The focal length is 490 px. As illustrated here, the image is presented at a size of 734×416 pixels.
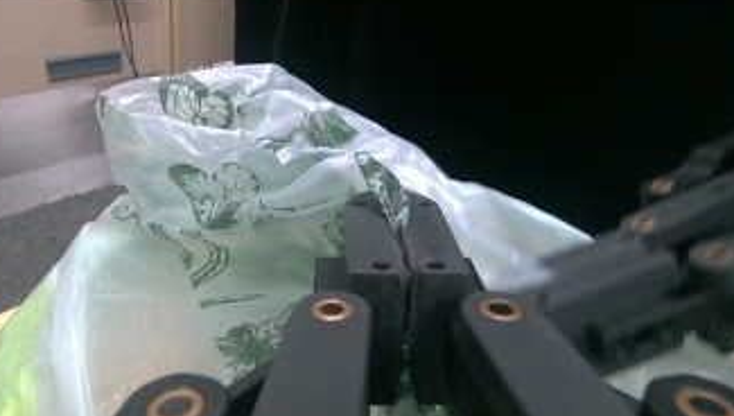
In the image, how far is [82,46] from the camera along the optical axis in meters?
1.329

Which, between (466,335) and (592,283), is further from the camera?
(592,283)

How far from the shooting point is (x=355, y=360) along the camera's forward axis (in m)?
0.062

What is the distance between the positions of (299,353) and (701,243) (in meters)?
0.101

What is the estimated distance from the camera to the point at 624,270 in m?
0.102

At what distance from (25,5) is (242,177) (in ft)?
4.604

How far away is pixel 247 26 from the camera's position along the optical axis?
1.497 m

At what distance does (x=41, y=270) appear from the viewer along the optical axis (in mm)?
1183

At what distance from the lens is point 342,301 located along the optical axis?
7.4 cm

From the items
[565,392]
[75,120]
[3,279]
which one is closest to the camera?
[565,392]

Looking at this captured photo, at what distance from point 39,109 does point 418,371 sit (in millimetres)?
2169

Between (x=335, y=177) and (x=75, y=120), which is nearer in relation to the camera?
(x=335, y=177)

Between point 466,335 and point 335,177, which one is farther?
point 335,177

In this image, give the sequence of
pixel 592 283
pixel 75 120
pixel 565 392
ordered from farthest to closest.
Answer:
pixel 75 120
pixel 592 283
pixel 565 392

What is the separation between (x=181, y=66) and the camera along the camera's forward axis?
159.3 cm

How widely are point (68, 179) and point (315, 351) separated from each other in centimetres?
172.5

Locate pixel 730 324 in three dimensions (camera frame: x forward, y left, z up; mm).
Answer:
(100, -71, -23)

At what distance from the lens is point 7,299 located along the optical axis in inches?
42.85

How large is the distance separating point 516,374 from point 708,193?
92 mm

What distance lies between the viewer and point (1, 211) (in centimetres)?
132.0

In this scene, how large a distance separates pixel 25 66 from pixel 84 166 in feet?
1.345

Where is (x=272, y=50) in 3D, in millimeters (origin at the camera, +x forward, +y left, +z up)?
(1506, 297, 489)

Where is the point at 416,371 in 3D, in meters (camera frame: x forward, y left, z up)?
(0.085, -0.008, -0.028)
